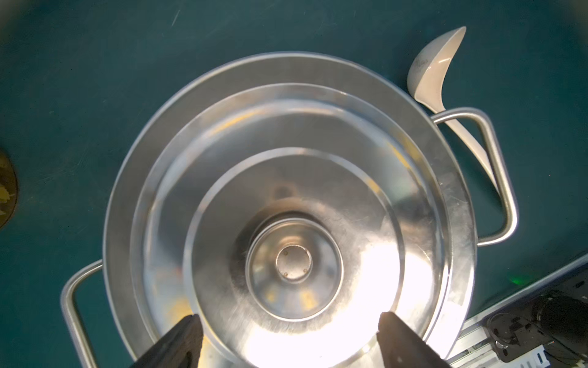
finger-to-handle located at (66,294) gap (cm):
15.4
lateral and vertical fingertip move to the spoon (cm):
right 17.2 / up 10.1
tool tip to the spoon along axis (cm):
23.1
